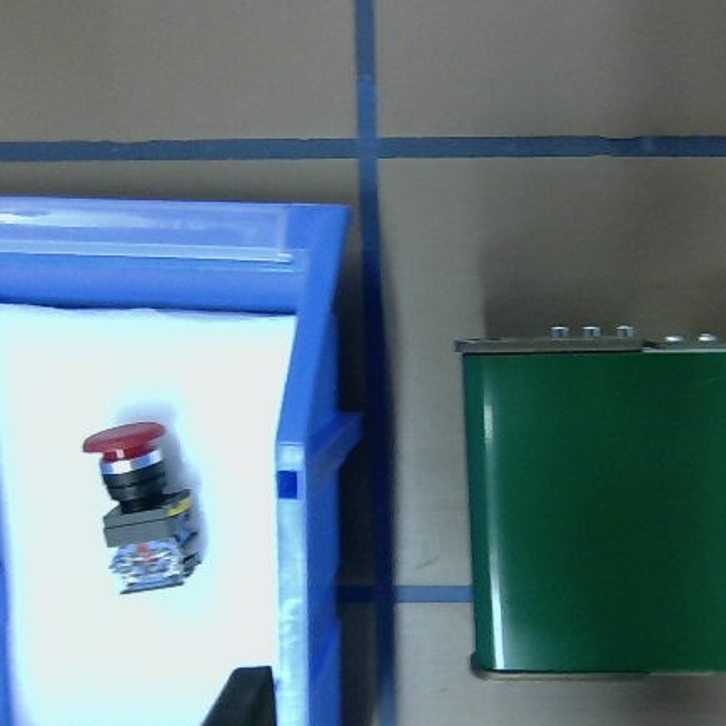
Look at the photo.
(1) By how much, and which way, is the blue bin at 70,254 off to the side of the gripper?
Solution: 7.4 in left to line up with the blue bin at 70,254.
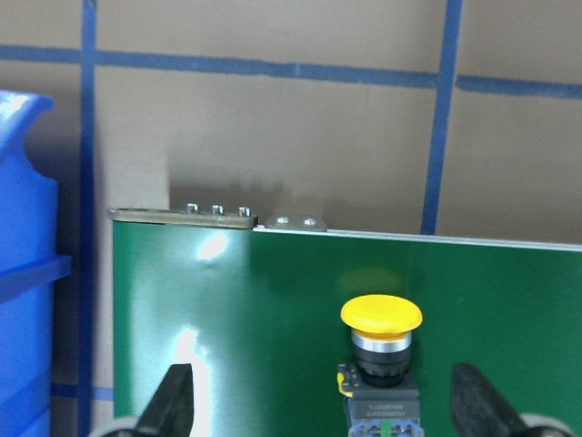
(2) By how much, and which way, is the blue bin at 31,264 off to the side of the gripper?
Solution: 7.0 in left to line up with the blue bin at 31,264.
